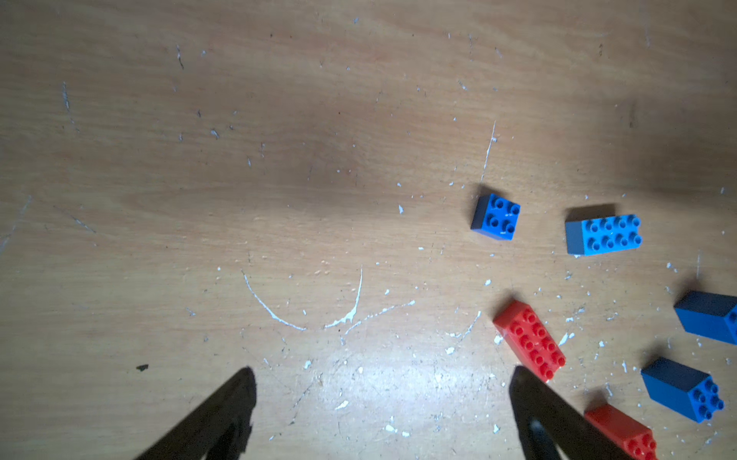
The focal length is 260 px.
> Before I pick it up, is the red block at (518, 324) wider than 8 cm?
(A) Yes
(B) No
(B)
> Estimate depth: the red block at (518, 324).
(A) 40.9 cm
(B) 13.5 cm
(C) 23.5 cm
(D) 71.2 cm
(C)
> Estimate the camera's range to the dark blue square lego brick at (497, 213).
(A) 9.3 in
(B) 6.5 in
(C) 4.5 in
(A)
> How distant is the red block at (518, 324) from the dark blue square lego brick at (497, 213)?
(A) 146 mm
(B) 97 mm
(B)
